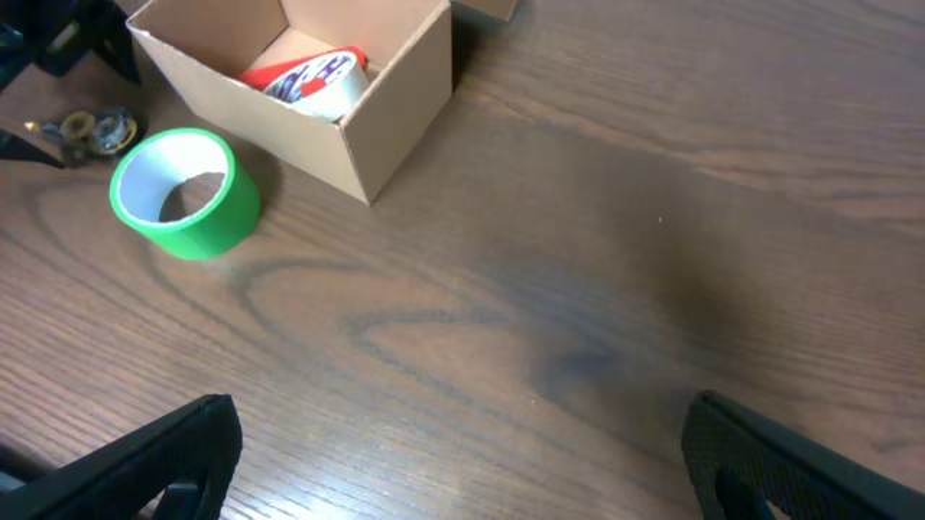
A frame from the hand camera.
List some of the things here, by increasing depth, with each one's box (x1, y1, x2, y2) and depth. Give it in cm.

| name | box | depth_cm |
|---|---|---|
| white tape roll | [264, 51, 369, 121] | 34.5 |
| green tape roll | [110, 129, 260, 260] | 35.3 |
| cardboard box | [129, 0, 451, 204] | 37.9 |
| red plastic object | [237, 46, 369, 95] | 39.9 |

